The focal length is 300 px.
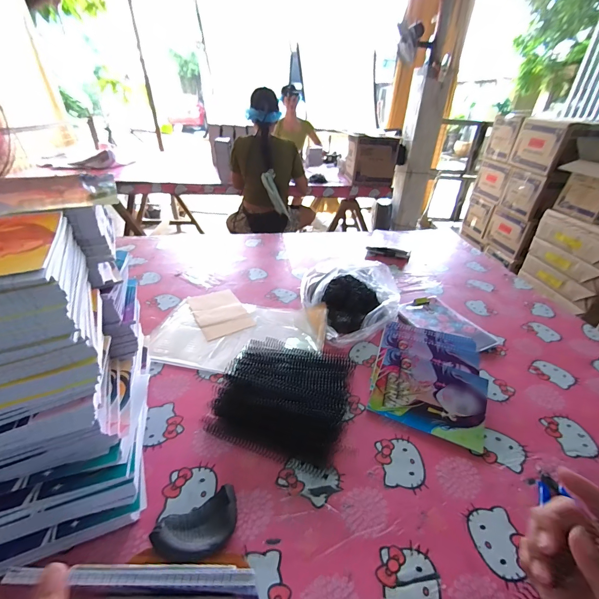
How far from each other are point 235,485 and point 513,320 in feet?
2.58

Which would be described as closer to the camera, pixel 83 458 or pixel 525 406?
pixel 83 458

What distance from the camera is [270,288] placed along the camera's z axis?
906 mm

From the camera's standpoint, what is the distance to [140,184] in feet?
6.47

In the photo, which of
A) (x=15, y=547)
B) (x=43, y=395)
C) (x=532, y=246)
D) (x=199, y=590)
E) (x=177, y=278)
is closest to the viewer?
(x=199, y=590)

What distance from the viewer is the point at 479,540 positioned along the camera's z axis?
1.250ft

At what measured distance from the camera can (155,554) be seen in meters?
0.37

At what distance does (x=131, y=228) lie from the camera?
7.350ft

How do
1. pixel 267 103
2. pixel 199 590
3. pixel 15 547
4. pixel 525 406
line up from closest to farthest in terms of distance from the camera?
pixel 199 590 < pixel 15 547 < pixel 525 406 < pixel 267 103

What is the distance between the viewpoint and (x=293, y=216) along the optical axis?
1945 millimetres

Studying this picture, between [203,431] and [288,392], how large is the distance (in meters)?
0.16

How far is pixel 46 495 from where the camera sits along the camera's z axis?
34.7cm

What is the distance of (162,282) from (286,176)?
1.16 metres

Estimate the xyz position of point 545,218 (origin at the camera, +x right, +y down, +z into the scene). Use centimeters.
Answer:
(161.2, -52.9, 191.2)

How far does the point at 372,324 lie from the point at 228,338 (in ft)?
1.12

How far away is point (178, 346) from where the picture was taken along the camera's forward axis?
68.9 cm

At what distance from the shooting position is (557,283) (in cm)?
182.7

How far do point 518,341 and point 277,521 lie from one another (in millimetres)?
678

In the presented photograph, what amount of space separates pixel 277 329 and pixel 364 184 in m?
1.64

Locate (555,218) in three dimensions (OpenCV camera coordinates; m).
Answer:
(1.621, -0.508, 1.845)

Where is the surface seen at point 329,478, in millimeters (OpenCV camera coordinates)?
(47, 271, 447)

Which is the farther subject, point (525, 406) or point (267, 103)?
point (267, 103)

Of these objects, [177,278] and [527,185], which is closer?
[177,278]
